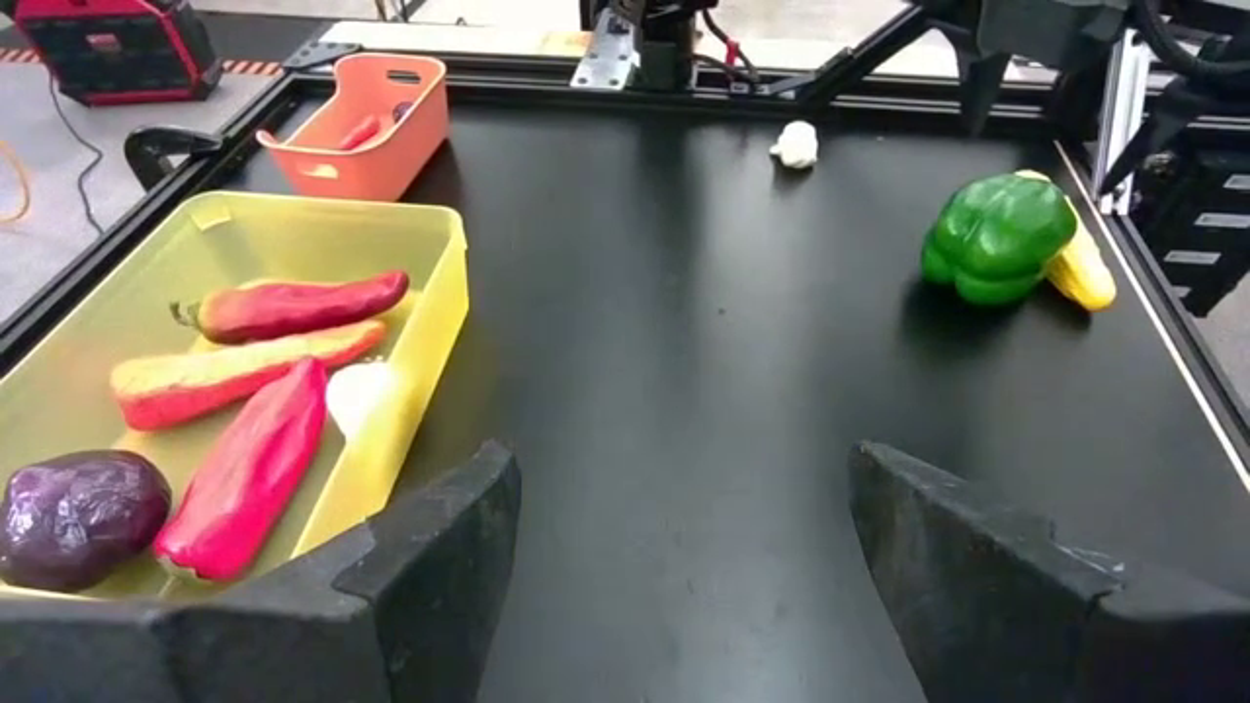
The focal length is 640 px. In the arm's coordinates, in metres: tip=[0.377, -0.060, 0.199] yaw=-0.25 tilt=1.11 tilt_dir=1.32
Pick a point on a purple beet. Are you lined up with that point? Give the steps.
Purple beet: at (84, 508)
Going straight down, the gripper lands: below the picture
Gap right in the picture ≈ -0.248 m
Gap up in the picture ≈ 0.078 m
Picture right, in the arm's axes = (cos(yaw), sin(yaw)) = (cos(-0.25), sin(-0.25)) = (0.969, -0.247)
Picture up, in the arm's axes = (-sin(yaw), cos(yaw)) = (0.247, 0.969)
Move = gap right × picture right + gap up × picture up = -0.248 × (0.969, -0.247) + 0.078 × (0.247, 0.969) = (-0.221, 0.137) m
Goal = tip + move = (0.377, -0.060) + (-0.221, 0.137) = (0.156, 0.077) m
Distance to move = √((-0.221)² + 0.137²) = 0.260 m
Lined up (within 0.02 m)? 0.260 ≥ 0.02, so no
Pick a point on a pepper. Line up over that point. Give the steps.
Pepper: at (209, 539)
Going straight down, the gripper lands: below the picture
Gap right in the picture ≈ -0.202 m
Gap up in the picture ≈ 0.074 m
Picture right, in the arm's axes = (cos(yaw), sin(yaw)) = (cos(-0.25), sin(-0.25)) = (0.969, -0.247)
Picture up, in the arm's axes = (-sin(yaw), cos(yaw)) = (0.247, 0.969)
Move = gap right × picture right + gap up × picture up = -0.202 × (0.969, -0.247) + 0.074 × (0.247, 0.969) = (-0.177, 0.122) m
Goal = tip + move = (0.377, -0.060) + (-0.177, 0.122) = (0.200, 0.062) m
Distance to move = √((-0.177)² + 0.122²) = 0.215 m
Lined up already (within 0.02 m)? 0.215 ≥ 0.02, so no
